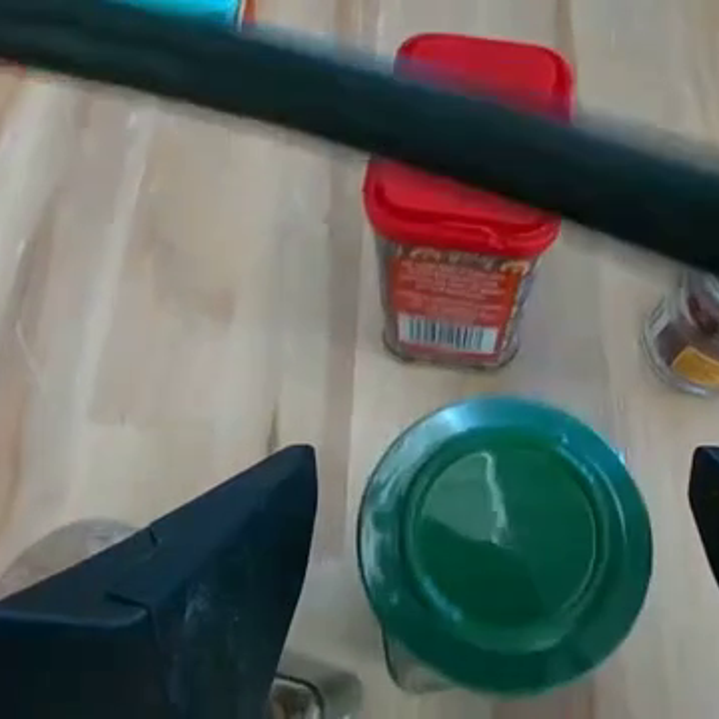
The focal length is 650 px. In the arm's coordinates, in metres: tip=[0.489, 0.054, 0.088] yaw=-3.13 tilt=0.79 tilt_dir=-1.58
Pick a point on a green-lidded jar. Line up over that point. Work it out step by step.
Green-lidded jar: pixel (506, 540)
Where the gripper would land: (509, 473)
Error right in the image ~ -0.002 m
Error up in the image ~ -0.013 m
Image right, in the arm's axes = (cos(yaw), sin(yaw)) = (cos(-3.13), sin(-3.13)) = (-1.000, -0.012)
Image up, in the arm's axes = (-sin(yaw), cos(yaw)) = (0.012, -1.000)
Move = error right * image right + error up * image up = -0.002 * (-1.000, -0.012) + (-0.013) * (0.012, -1.000) = (0.002, 0.013) m
Goal = tip + move = (0.489, 0.054) + (0.002, 0.013) = (0.491, 0.067) m
Length of the move = sqrt(0.002**2 + 0.013**2) = 0.013 m
Lined up to begin with (within 0.02 m)? 0.013 < 0.02, so yes
